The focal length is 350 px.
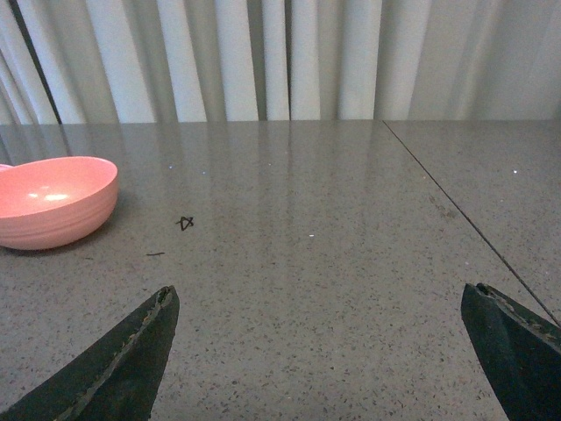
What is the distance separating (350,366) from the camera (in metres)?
0.224

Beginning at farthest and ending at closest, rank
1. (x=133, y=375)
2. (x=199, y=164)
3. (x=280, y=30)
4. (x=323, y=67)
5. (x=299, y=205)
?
(x=323, y=67) > (x=280, y=30) > (x=199, y=164) > (x=299, y=205) > (x=133, y=375)

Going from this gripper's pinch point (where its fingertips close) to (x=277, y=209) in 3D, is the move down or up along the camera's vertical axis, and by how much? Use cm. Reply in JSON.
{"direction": "up", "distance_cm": 2.9}

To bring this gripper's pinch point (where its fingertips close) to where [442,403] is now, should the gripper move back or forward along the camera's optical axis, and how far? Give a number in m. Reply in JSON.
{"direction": "forward", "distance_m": 0.102}

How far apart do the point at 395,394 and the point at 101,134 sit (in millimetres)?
662

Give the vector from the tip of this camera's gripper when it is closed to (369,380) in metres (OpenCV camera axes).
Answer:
(0.047, 0.080, 0.115)

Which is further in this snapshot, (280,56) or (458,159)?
(280,56)

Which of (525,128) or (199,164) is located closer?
(199,164)

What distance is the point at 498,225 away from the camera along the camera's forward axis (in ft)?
1.201

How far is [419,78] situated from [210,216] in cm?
56.0

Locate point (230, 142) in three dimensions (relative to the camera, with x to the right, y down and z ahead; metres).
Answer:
(-0.087, -0.125, 0.608)

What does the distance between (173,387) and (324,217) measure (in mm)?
231

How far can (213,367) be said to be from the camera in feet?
0.735

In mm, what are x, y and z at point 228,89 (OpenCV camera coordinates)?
(-106, -252, 704)

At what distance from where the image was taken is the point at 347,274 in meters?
0.301

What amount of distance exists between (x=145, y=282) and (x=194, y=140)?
0.379 metres

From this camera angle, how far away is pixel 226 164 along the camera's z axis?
52.3 cm

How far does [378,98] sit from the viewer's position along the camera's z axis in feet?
2.435

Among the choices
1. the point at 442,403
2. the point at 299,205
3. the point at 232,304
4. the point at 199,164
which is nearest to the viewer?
the point at 442,403

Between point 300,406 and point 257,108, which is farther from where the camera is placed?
point 257,108

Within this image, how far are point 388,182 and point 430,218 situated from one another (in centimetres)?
9.5

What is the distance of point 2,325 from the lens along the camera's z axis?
0.837 ft

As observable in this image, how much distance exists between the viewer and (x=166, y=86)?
0.715 meters

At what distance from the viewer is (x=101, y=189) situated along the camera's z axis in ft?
1.057

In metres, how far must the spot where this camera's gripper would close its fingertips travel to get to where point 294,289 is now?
0.189

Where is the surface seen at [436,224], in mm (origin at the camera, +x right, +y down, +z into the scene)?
(164, 11, 369)

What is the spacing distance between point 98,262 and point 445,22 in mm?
717
